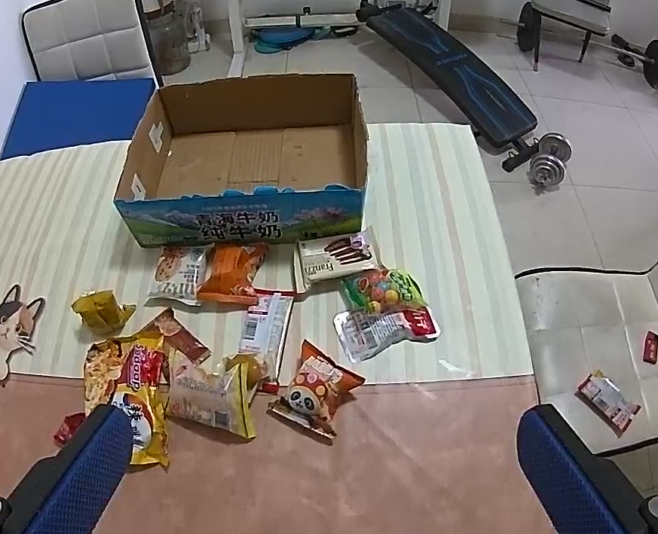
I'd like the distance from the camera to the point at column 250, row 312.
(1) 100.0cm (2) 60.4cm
(2)
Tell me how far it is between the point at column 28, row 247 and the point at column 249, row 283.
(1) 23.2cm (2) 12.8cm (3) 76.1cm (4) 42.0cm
(4)
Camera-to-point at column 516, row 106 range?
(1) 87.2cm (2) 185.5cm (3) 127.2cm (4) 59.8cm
(2)
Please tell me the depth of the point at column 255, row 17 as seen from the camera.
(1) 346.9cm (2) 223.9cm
(2)
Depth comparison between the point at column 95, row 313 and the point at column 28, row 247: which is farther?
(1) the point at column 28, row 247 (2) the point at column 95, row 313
(1)
